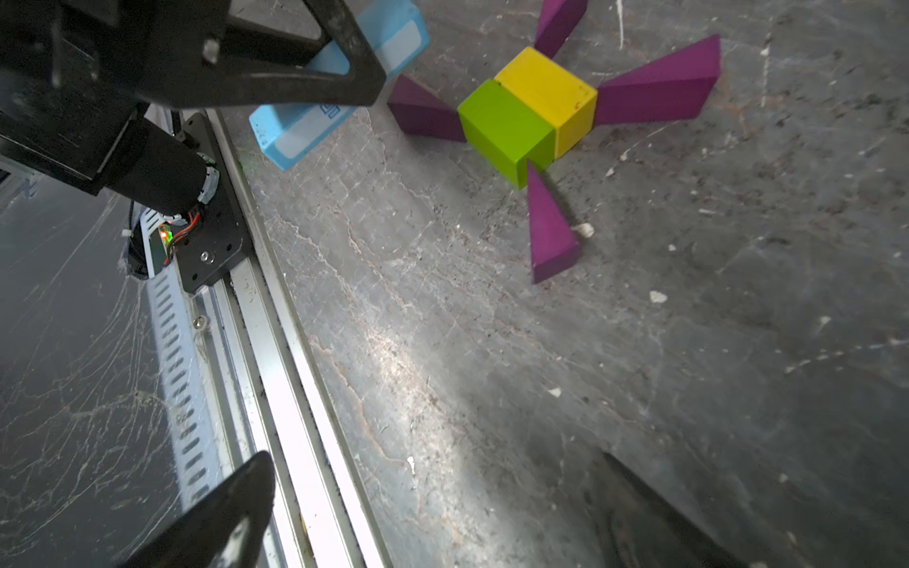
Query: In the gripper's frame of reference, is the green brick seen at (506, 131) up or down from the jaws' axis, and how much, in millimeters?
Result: up 79
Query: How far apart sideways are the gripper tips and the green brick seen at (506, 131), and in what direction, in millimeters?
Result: right 39
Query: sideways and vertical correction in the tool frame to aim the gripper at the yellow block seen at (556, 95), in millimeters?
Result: right 68, up 97
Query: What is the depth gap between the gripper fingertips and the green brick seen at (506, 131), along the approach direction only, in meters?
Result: 0.147
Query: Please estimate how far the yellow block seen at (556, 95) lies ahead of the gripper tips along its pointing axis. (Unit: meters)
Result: 0.152
